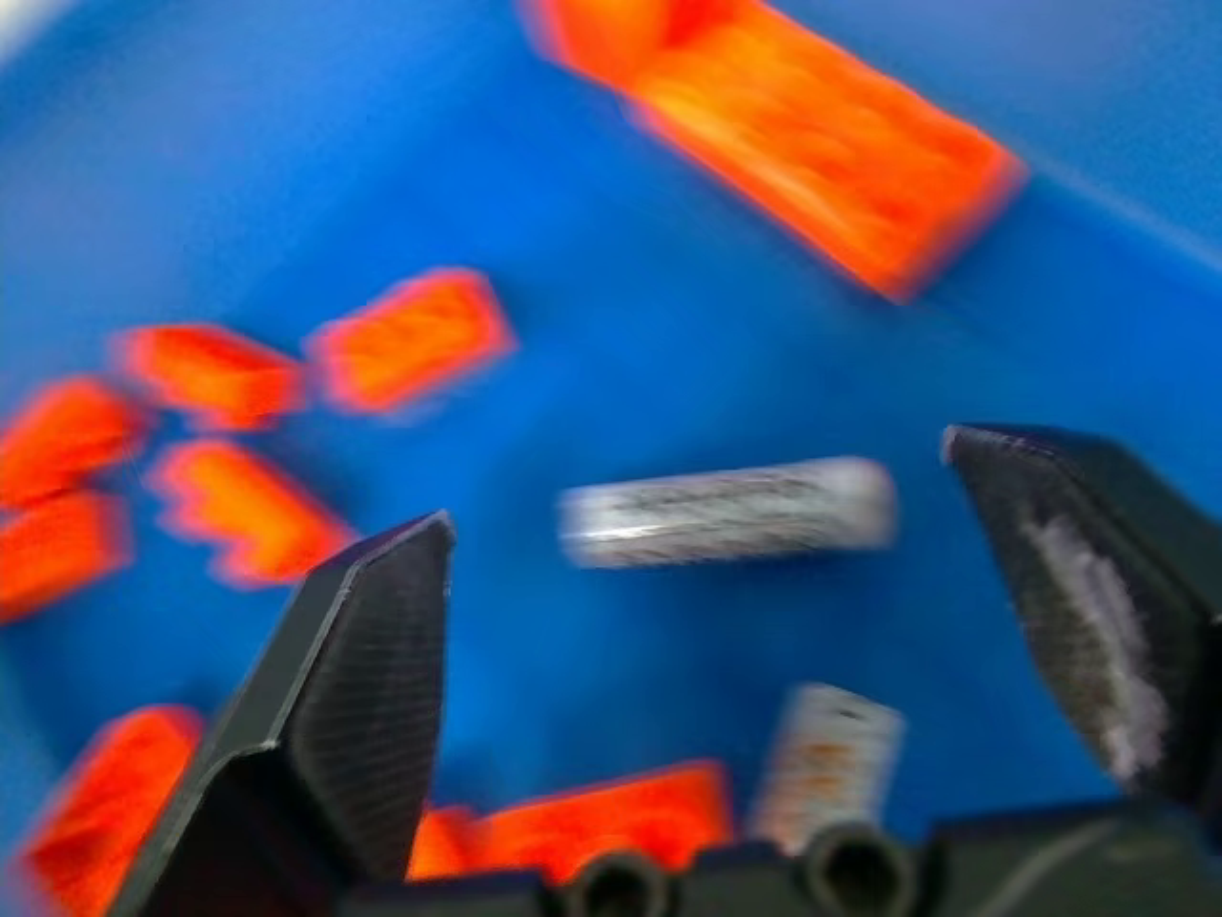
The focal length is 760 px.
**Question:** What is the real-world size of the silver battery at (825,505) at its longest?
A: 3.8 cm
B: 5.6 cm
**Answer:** B

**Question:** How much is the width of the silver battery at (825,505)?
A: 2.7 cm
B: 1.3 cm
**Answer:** B

